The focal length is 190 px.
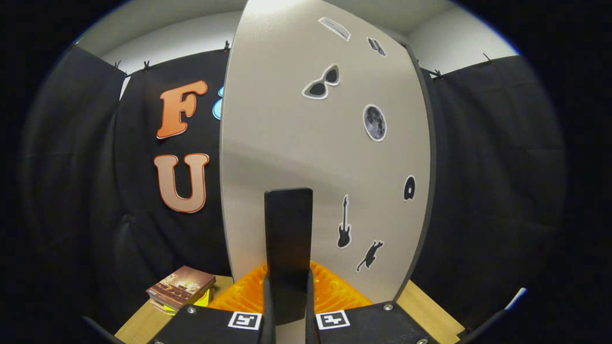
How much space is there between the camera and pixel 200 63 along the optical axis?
0.709 metres

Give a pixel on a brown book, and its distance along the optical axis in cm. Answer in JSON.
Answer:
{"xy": [182, 286], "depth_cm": 42.0}

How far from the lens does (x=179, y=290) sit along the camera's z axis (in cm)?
39.3

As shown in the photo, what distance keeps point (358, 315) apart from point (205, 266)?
886 mm

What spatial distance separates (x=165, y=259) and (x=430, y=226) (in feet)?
4.453

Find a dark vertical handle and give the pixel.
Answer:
(289, 223)

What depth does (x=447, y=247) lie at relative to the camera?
0.766m

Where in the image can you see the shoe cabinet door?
(286, 112)

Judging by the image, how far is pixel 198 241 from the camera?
679 millimetres

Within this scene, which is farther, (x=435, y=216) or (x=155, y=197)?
(x=435, y=216)

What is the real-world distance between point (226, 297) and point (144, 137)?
97.1 centimetres

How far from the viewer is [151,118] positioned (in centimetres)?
66.4

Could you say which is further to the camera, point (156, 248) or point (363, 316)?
point (156, 248)

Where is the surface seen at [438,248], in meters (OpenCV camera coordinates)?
(0.761, 0.472, 0.796)

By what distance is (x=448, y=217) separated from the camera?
2.598 ft

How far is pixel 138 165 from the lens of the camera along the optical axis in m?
0.648

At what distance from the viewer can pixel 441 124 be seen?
2.658 feet

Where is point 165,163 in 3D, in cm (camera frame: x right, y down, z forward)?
(-60.8, -5.3, 67.0)

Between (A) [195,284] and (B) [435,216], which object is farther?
(B) [435,216]
